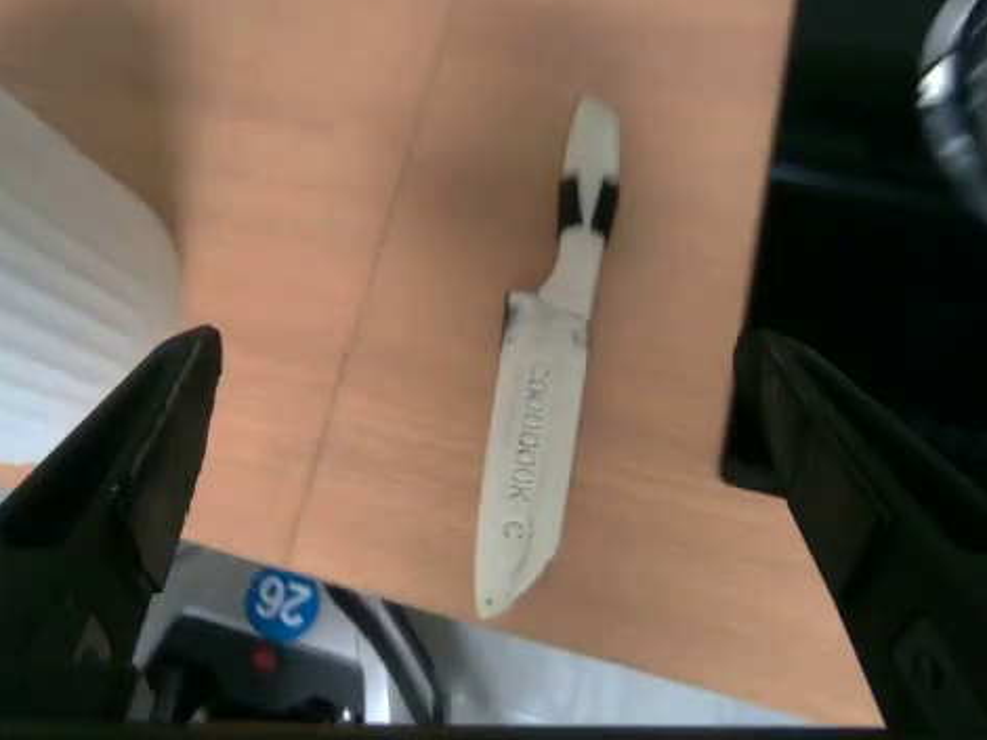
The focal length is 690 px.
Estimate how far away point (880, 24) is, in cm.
40.1
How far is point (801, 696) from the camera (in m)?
0.319
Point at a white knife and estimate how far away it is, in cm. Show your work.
Pixel: (544, 343)
Edge pixels: (499, 613), (588, 97)
Size in the image = √((588 - 499)² + (613 - 97)²) = 524 px
Actual size ≈ 28.4 cm
Depth = focal length · actual size / size in the image = 690 · 28.4 / 524 = 37.4 cm
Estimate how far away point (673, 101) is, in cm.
40.3
